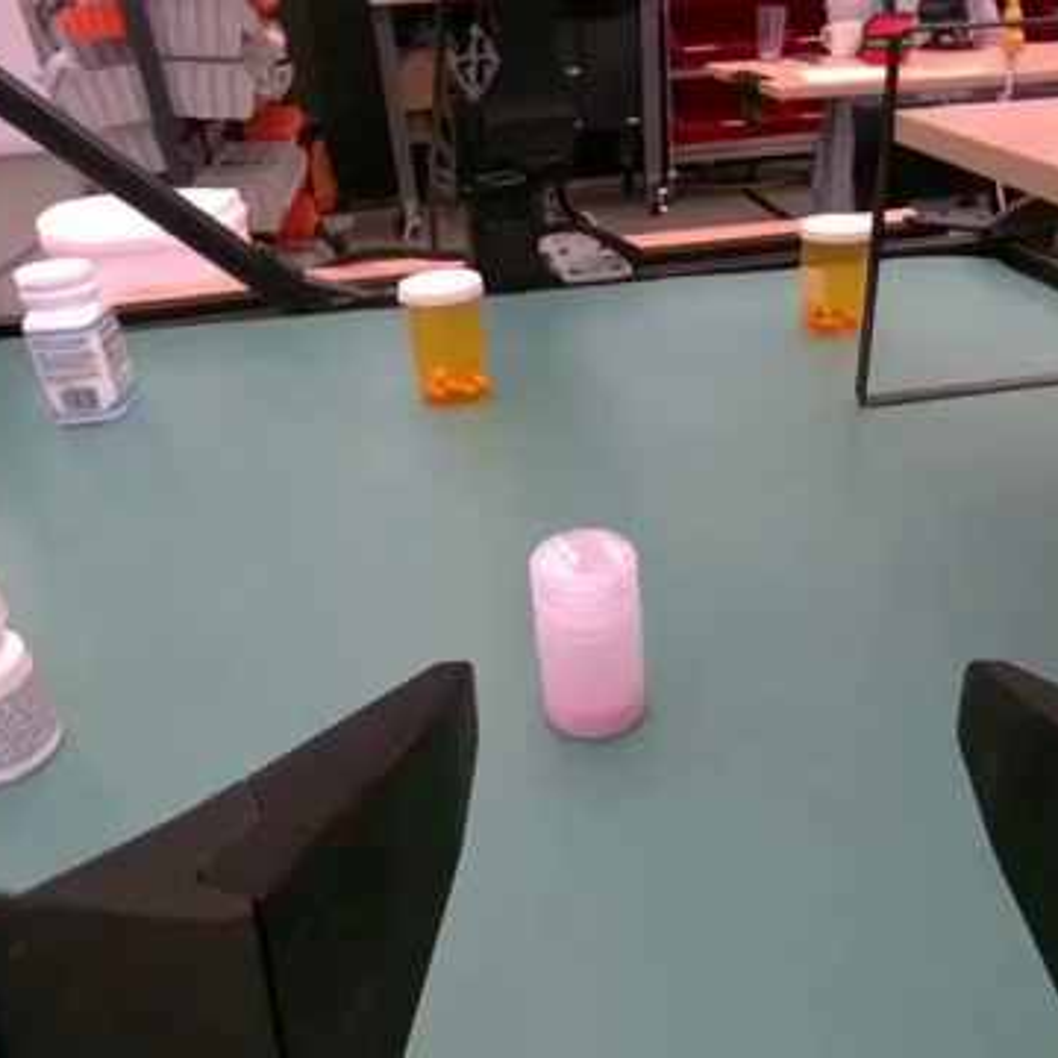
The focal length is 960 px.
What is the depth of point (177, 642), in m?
0.354
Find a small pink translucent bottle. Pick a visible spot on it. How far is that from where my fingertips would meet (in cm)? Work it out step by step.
Where the fingertips would meet: at (717, 695), depth: about 10.9 cm
Small pink translucent bottle: at (583, 562), depth: about 27.9 cm
Forward = object depth - fingertip depth = 27.9 - 10.9 = 17.0 cm
Right of the fingertips: about -2.3 cm
Down from the fingertips: about -1.0 cm
Straight-line distance = sqrt(forward^2 + right^2 + down^2) = sqrt(17.0^2 + (-2.3)^2 + (-1.0)^2) = 17.2 cm
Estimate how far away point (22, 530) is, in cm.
42.9
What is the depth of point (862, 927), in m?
0.240
